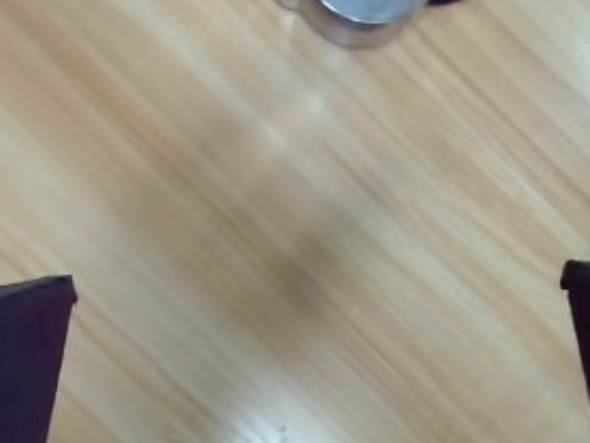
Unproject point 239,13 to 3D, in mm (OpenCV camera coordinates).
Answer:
(-28, -105, 343)

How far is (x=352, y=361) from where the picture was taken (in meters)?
0.310

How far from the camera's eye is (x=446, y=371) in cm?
31.5

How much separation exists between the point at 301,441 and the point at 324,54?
0.654ft

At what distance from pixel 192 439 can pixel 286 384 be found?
0.052 m

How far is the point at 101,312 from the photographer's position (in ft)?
0.981

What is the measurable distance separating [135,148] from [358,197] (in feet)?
0.374

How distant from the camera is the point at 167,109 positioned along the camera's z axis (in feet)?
1.070

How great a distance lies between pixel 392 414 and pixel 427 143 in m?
0.143

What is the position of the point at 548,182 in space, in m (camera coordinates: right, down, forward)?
(0.137, -0.021, 0.347)

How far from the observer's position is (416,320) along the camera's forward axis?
1.046 feet

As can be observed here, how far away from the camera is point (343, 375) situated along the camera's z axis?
30.7cm

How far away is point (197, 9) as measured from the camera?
0.341m

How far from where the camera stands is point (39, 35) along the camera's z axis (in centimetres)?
32.6

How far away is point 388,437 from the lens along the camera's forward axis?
0.303 metres

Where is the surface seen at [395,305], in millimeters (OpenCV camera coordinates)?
(51, 43, 319)
